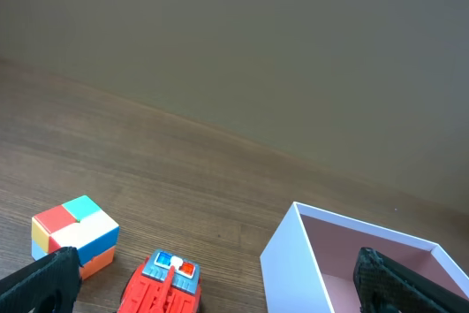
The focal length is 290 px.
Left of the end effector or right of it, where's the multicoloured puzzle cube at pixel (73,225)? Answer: left
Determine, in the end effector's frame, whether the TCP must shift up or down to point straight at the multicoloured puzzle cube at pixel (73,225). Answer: down
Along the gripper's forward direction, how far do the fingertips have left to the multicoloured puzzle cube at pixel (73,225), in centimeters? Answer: 11.5
